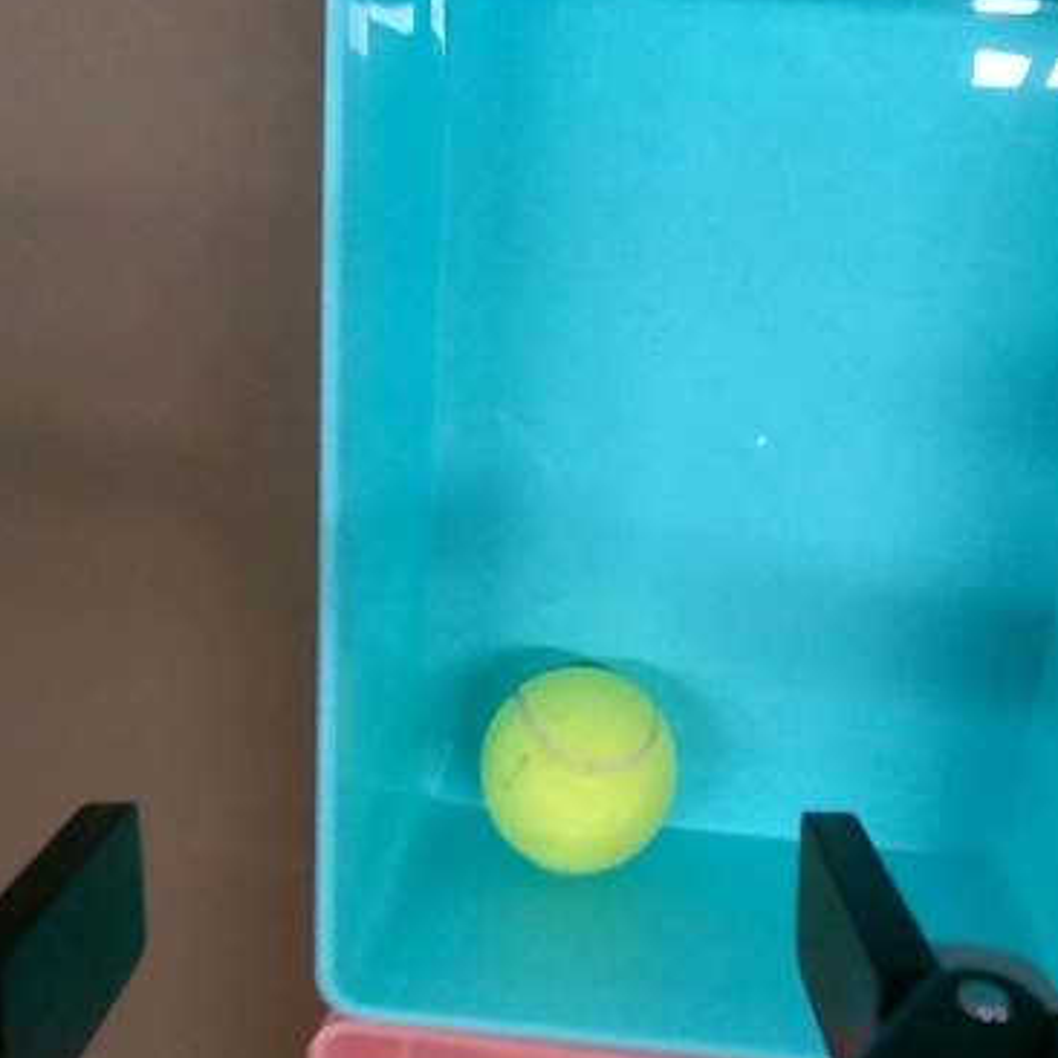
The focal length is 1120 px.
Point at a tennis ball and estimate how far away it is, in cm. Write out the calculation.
Position in the image: (576, 750)
Opposite edges: (508, 700), (647, 839)
Apparent size = sqrt((647 - 508)^2 + (839 - 700)^2) = 197 px
True size: about 6.3 cm
Depth = focal length * true size / apparent size = 1120 * 6.3 / 197 = 35.8 cm
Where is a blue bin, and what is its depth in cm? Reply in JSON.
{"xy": [845, 250], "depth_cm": 35.6}
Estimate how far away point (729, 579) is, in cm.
38.9
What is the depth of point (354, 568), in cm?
31.2
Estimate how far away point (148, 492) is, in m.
0.398
